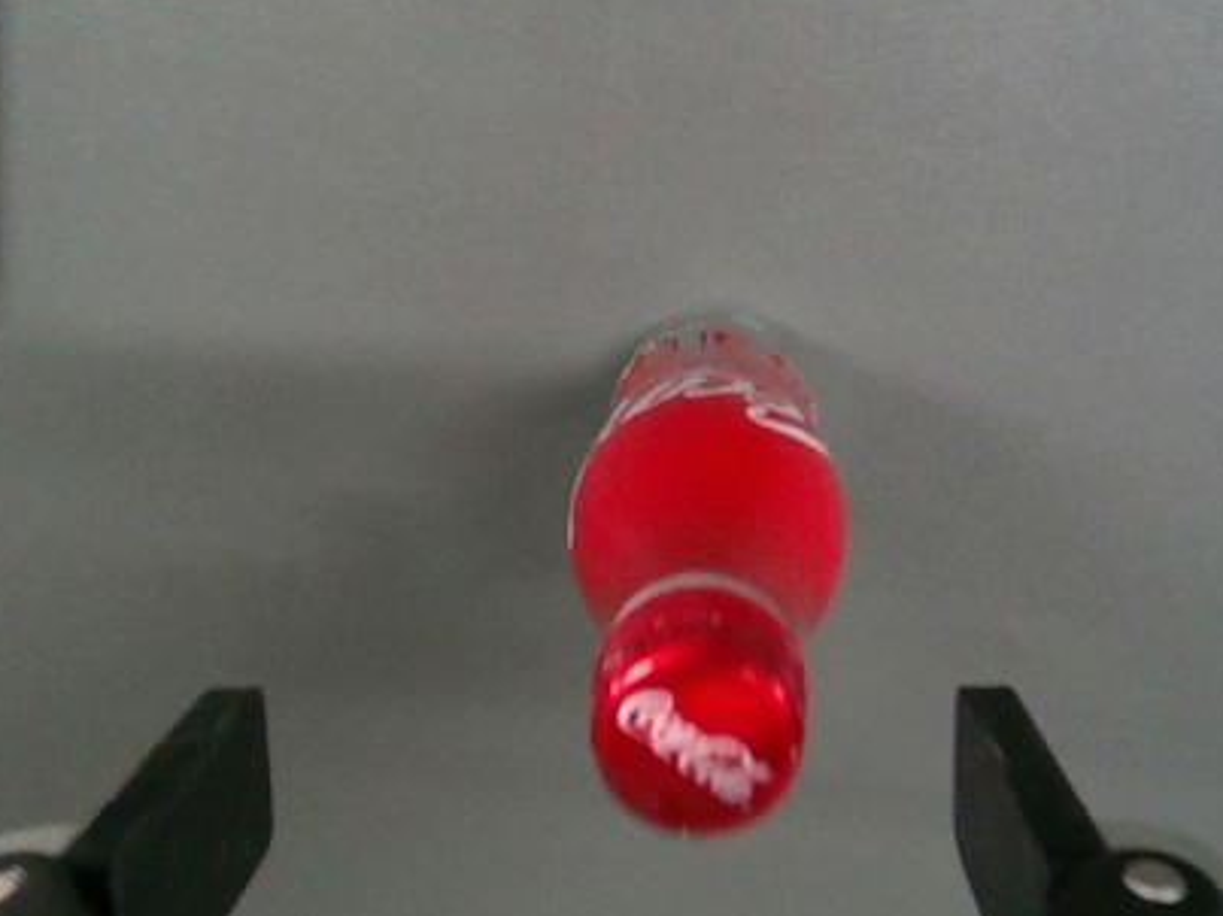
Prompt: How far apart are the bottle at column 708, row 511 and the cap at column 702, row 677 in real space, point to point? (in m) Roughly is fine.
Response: about 0.05 m

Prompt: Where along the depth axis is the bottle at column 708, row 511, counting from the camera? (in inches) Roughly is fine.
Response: about 8 in

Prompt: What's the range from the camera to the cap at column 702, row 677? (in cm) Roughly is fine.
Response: about 15 cm

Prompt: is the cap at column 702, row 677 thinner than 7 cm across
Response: yes

